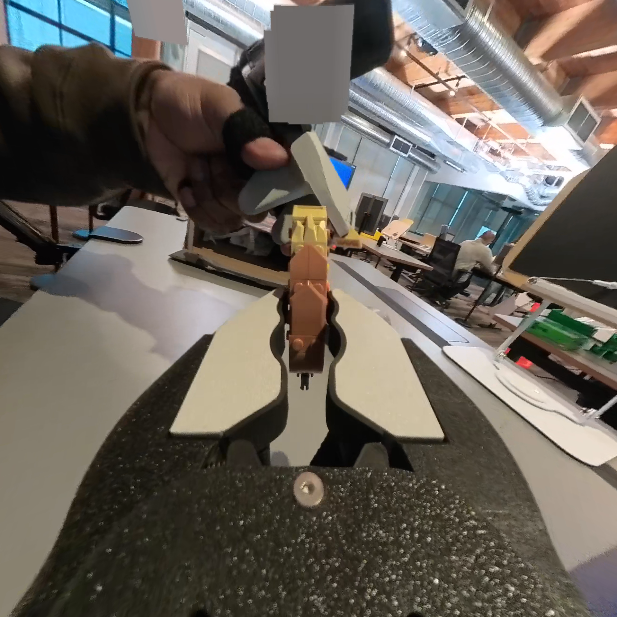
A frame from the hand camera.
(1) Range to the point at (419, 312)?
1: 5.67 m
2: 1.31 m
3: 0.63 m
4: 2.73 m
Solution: 3: 0.63 m
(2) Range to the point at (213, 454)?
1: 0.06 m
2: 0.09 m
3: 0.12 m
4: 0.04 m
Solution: 1: 0.06 m
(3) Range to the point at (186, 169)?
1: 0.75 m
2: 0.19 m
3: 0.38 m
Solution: 2: 0.19 m
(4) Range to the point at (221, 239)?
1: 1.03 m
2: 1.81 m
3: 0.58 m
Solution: 3: 0.58 m
